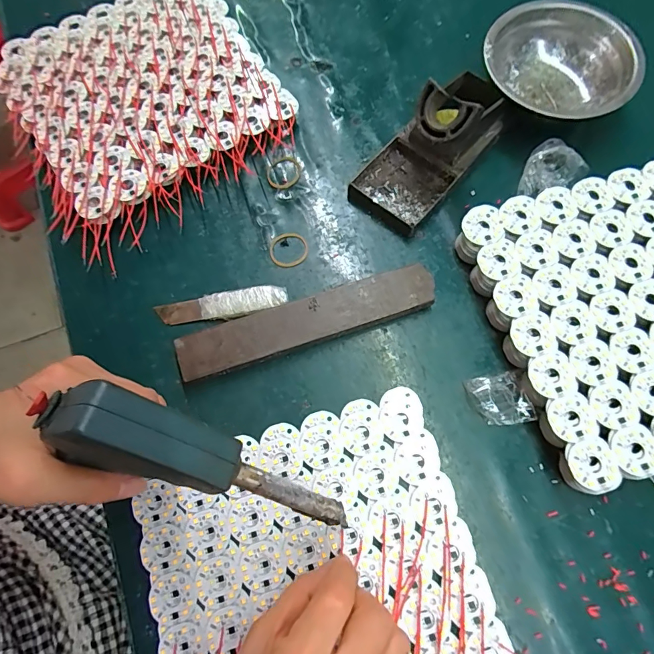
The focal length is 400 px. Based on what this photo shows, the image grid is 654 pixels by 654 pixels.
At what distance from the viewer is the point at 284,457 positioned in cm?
28.8

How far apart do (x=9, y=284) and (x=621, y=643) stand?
1398mm

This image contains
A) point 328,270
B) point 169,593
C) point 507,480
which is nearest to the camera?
point 169,593

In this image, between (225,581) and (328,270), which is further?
(328,270)

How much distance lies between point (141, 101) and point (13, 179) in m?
0.863

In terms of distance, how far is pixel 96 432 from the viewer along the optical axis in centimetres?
16.8

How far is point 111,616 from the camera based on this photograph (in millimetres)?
314

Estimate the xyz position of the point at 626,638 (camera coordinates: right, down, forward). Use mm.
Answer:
(191, 200, 260)

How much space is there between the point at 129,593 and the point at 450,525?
222 millimetres

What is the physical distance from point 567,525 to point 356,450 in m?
0.152

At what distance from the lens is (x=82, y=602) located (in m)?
0.310

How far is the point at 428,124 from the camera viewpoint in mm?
324

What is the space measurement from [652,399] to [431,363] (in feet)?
0.484

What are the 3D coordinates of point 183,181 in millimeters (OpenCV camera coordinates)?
(-127, -126, 353)

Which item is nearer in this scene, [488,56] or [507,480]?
[507,480]

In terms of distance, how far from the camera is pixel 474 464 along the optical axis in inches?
11.51

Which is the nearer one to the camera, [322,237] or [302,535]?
[302,535]

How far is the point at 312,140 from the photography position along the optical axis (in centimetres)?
37.9

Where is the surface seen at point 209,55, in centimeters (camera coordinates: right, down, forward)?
(-11.3, -25.6, 38.8)

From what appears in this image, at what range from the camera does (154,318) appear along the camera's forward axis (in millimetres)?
321

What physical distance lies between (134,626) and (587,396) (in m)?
0.341

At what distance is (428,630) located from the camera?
0.256m

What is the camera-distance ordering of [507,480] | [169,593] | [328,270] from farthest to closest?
[328,270]
[507,480]
[169,593]
